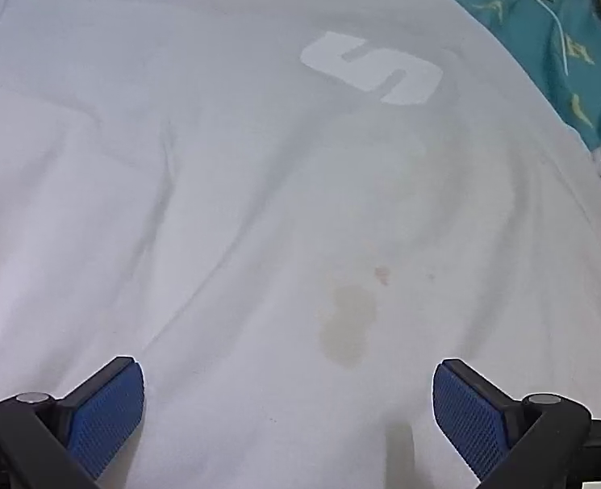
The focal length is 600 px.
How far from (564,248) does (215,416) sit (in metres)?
0.197

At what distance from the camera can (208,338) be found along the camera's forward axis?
20.6 cm

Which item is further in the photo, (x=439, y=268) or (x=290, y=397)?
(x=439, y=268)

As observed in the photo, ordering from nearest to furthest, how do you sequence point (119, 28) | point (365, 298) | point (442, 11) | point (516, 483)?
point (516, 483) < point (365, 298) < point (119, 28) < point (442, 11)

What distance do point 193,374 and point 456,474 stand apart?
0.097 m

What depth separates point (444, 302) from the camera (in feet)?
0.807

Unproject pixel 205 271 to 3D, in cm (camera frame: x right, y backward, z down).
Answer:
(-3.5, -22.4, 1.0)

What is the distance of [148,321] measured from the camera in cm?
20.4

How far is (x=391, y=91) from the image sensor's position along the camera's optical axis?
353 mm

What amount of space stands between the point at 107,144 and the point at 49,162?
1.11 inches

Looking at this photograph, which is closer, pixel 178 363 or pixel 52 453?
pixel 52 453

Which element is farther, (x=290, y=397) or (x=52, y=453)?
(x=290, y=397)

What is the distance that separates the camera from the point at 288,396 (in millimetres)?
203

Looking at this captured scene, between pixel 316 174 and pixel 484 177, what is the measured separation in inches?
3.64

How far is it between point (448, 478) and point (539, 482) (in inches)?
5.24

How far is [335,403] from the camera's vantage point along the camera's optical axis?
207 mm

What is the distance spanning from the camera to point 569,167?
0.350 meters

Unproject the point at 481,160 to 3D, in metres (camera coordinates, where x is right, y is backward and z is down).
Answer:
(0.099, -0.323, -0.046)

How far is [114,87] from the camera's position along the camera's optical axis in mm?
279

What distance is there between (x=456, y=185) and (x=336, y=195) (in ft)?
0.214

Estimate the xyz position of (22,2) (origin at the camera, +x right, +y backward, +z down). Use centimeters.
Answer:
(-16.5, -31.6, -14.4)

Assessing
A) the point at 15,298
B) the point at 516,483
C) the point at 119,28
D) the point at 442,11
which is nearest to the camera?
the point at 516,483

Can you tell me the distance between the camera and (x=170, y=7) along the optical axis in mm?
348
